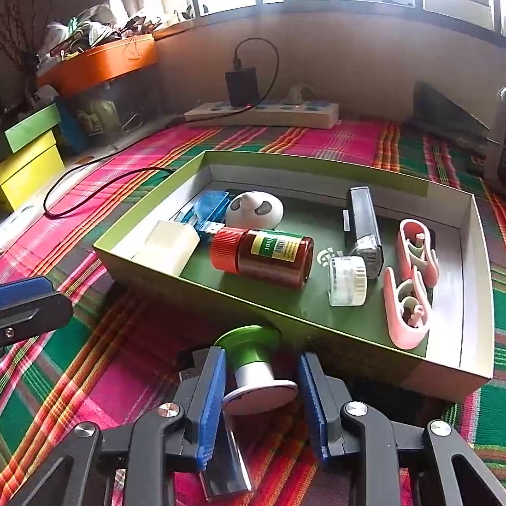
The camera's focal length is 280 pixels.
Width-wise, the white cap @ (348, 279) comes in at 0.020 m.
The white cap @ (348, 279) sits 0.142 m from the camera.
